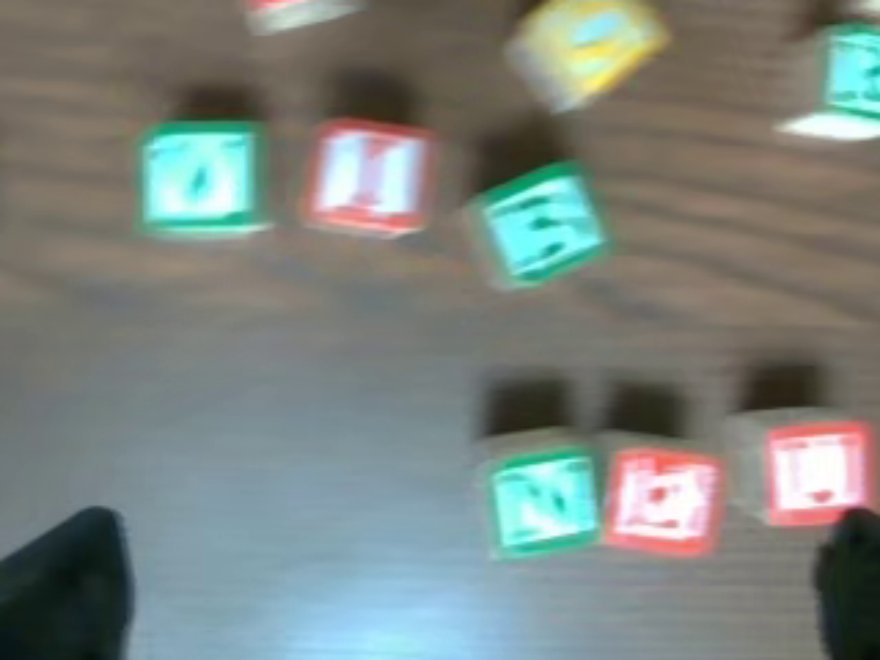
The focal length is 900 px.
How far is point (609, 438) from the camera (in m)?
0.30
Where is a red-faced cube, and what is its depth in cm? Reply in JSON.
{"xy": [367, 199], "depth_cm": 26.0}
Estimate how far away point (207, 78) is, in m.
0.28
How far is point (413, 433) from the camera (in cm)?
29.1
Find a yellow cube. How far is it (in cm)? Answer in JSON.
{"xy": [587, 39], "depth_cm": 27.0}
